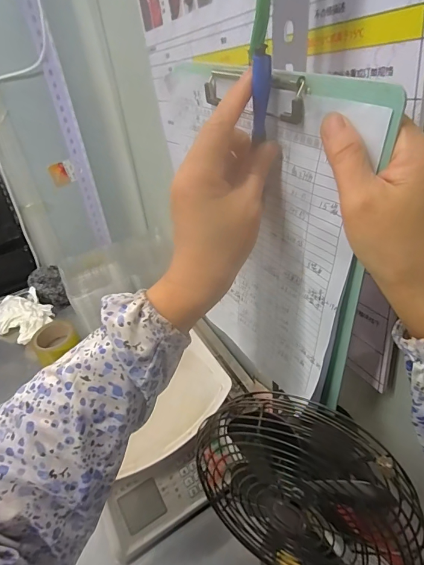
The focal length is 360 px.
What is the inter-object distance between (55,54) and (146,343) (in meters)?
0.82

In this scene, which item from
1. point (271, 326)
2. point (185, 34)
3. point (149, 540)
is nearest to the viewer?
point (271, 326)

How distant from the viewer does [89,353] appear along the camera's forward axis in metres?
0.25

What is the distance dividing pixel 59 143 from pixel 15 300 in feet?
1.43

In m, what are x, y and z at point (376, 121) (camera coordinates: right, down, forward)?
(0.092, -0.090, 0.199)

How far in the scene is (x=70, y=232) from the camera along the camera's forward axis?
1039 mm

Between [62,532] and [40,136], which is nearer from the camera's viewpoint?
[62,532]

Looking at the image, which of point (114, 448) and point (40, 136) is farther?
point (40, 136)

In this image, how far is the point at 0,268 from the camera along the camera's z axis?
1099 mm

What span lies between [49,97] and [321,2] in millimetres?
759

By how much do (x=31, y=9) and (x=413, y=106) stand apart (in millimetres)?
843

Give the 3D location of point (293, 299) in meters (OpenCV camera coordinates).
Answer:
(0.072, 0.015, 0.321)

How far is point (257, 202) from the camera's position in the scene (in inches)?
9.48

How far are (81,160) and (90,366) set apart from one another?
2.712 ft

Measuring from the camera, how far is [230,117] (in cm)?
22.8

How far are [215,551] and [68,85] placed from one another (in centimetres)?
95.1

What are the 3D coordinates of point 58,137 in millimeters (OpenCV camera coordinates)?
(-388, -367, 906)

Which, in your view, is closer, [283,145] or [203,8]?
[283,145]

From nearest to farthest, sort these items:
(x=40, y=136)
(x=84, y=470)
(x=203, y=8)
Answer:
1. (x=84, y=470)
2. (x=203, y=8)
3. (x=40, y=136)

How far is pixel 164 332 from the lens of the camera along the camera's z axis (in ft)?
0.81

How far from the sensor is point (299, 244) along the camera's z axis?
0.29 meters

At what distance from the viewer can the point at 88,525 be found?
0.26 meters

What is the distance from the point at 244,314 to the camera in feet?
1.34
